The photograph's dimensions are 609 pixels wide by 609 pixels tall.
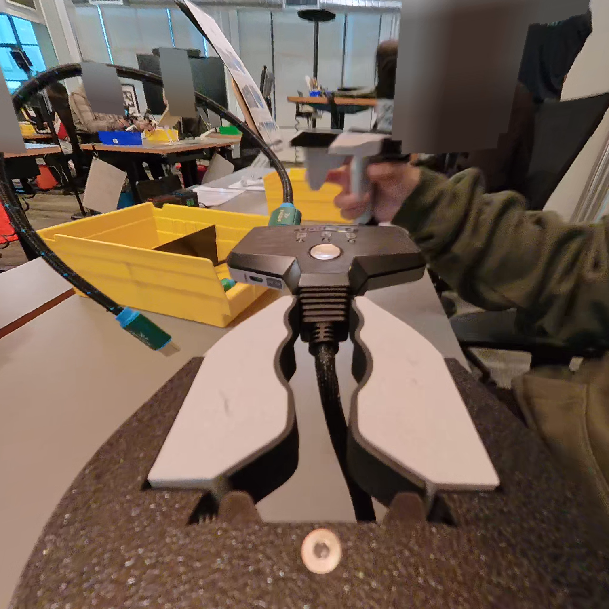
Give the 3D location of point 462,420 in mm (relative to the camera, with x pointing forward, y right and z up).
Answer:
(71, 37, -27)

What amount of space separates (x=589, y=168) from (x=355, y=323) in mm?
4249

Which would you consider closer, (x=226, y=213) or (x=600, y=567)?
(x=600, y=567)

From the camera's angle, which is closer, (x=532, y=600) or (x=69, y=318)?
(x=532, y=600)

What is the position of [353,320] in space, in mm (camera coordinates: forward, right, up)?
(118, 18, -6)

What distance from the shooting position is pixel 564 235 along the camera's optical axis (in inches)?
14.22

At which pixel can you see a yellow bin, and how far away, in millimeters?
(138,267), 443 millimeters

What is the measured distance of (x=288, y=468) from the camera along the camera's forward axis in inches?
2.91

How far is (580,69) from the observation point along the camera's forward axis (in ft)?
10.139

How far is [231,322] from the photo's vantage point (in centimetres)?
46.5

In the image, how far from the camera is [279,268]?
0.514 ft

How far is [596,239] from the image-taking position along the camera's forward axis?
0.351 metres

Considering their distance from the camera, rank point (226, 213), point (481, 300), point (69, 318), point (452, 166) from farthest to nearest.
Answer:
1. point (452, 166)
2. point (226, 213)
3. point (69, 318)
4. point (481, 300)

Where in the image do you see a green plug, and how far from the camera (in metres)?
(284,215), 0.209 metres

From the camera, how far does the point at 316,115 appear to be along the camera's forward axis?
3.149 m

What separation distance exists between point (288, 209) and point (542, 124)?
4.577ft

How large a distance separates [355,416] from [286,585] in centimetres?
3.6

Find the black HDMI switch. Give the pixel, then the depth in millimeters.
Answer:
[324,255], 157 millimeters

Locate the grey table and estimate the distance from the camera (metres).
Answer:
(20, 381), 0.360 metres

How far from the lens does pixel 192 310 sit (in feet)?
1.479

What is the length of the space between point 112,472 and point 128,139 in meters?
3.814
